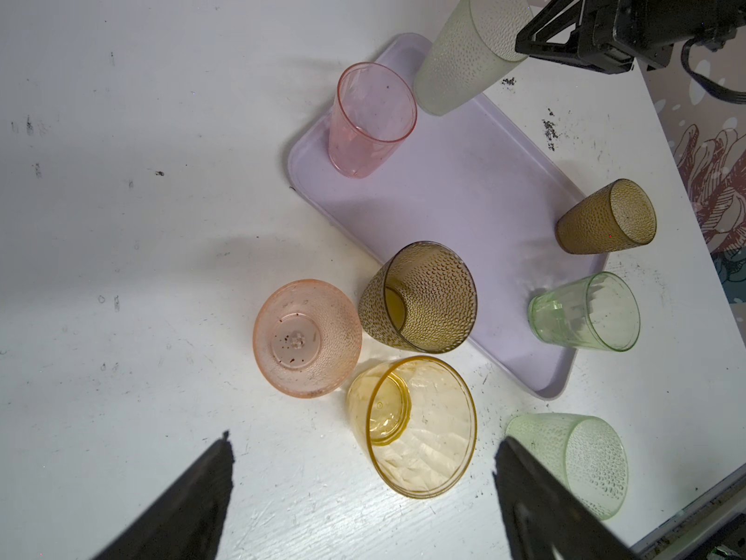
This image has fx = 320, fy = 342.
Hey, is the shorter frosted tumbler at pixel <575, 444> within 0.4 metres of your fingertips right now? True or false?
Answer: True
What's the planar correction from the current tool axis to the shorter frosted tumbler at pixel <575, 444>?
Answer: Right by 0.180 metres, then down by 0.152 metres
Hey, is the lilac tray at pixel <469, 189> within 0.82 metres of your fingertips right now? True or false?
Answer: True
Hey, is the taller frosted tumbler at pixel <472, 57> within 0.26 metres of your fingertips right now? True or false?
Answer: False
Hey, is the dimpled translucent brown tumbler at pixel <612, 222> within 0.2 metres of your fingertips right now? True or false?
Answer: False
